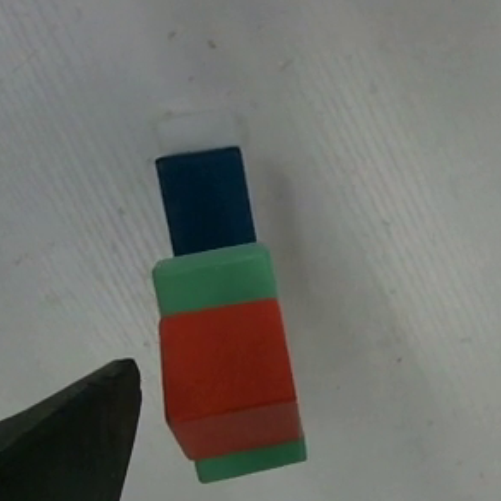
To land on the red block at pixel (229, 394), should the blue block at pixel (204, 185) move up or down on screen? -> down
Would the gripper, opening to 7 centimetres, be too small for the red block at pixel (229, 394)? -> no
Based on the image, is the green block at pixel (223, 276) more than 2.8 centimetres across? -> no
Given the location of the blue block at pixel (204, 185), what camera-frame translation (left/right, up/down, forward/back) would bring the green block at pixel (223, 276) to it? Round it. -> 2 centimetres to the left / 3 centimetres up / 6 centimetres forward
